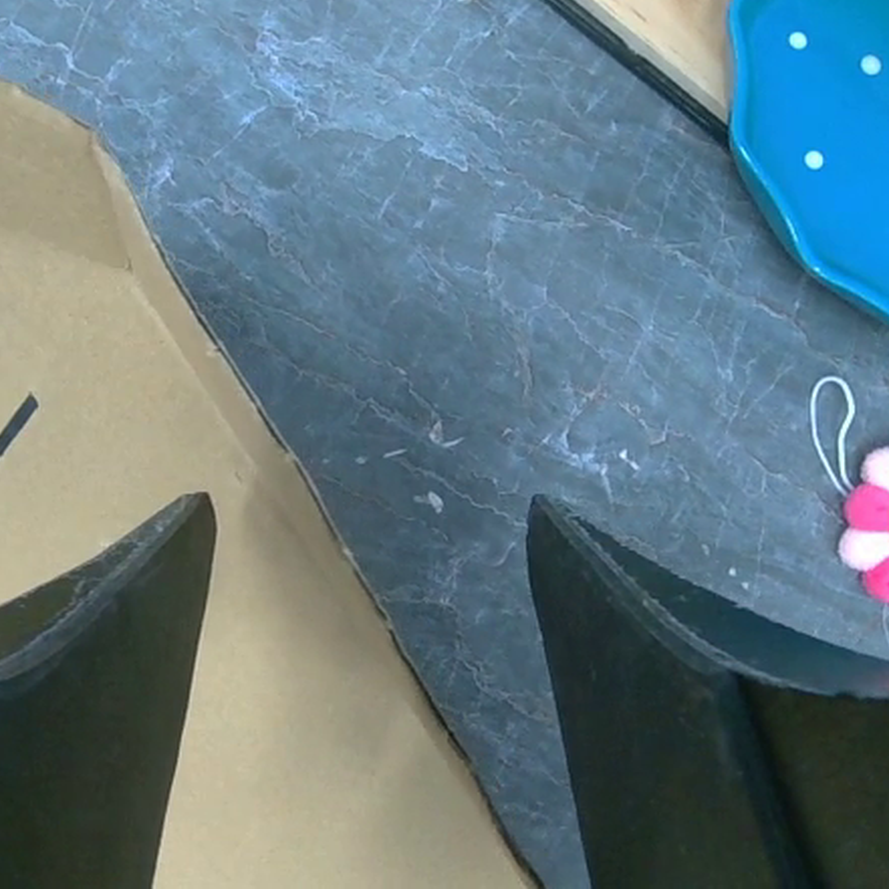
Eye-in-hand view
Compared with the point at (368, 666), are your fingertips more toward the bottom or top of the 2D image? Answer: top
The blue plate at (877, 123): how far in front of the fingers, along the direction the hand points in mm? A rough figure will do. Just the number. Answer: 189
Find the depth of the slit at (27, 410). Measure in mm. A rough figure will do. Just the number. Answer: 198
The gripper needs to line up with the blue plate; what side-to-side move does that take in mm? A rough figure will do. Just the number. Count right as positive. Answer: 191
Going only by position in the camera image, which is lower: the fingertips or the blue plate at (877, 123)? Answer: the fingertips
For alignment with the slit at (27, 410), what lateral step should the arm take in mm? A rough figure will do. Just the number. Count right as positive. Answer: -87
